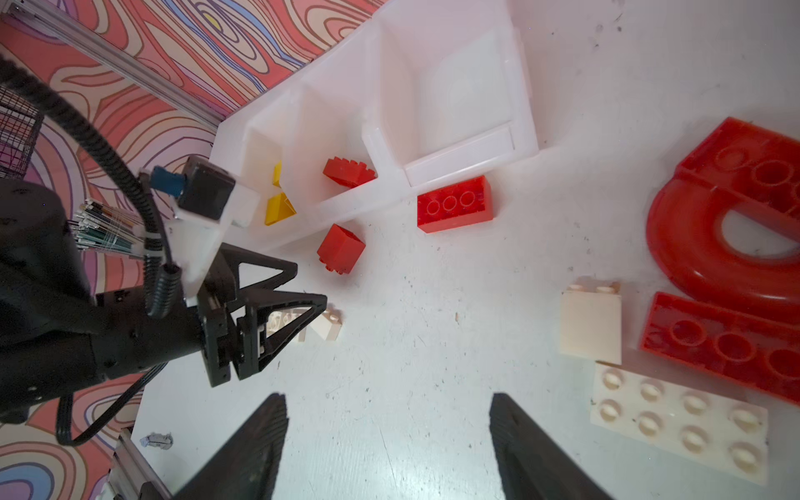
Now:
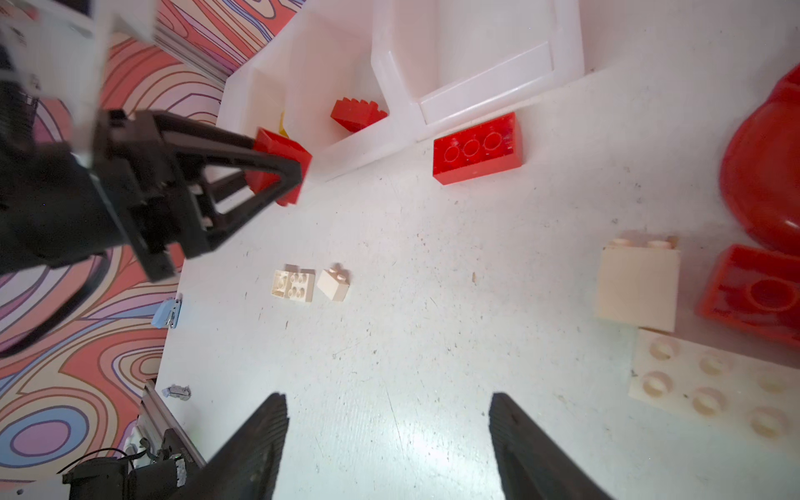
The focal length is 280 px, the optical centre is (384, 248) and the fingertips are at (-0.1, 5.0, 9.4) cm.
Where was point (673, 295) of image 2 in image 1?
[619, 332]
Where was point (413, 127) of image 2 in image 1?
[399, 188]
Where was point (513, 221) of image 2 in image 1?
[488, 266]
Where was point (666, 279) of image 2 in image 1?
[612, 319]
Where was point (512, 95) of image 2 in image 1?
[482, 166]
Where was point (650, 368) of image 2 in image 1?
[604, 397]
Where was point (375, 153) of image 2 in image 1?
[366, 208]
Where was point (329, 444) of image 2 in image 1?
[323, 486]
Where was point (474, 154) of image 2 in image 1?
[452, 209]
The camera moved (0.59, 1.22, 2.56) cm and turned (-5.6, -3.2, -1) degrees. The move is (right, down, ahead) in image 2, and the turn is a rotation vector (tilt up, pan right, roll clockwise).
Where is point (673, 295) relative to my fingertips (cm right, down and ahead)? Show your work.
In image 1: (619, 332)
Lens distortion: small
Corrected for the turn = (619, 332) rotated by (5.6, 3.2, 1) degrees = (639, 311)
Disparity in x = 639 - 673 = -34 px
Pixels from centre = 639 - 384 = 255 px
Depth = (focal length × move right - pixels from centre × move ahead) / disparity = (280 × 0.59 - 255 × 2.56) / (-34) = (165.2 - 652.8) / (-34) = -487.6 / (-34) = 14.3 cm
Right of the camera ≈ 14.9 cm
Down from the camera ≈ 2.2 cm
From the fingertips = (right, down, depth) - fingertips = (14.9, 2.2, 14.3) - (-0.1, 5.0, 9.4) = (15.0, -2.8, 4.9) cm
Between the fingers? no
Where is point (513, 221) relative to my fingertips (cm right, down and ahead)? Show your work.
In image 1: (488, 266)
Lens distortion: small, but non-square pixels can throw off triangulation
Estimated depth ≈ 20.6 cm
Right of the camera = (x - centre x) × depth / focal length = (513 - 384) × 20.6 / 280 = 9.5 cm
Down from the camera = (y - centre y) × depth / focal length = (221 - 248) × 20.6 / 280 = -2.0 cm
From the fingertips = (right, down, depth) - fingertips = (9.5, -2.0, 20.6) - (-0.1, 5.0, 9.4) = (9.6, -7.0, 11.2) cm
Between the fingers? no
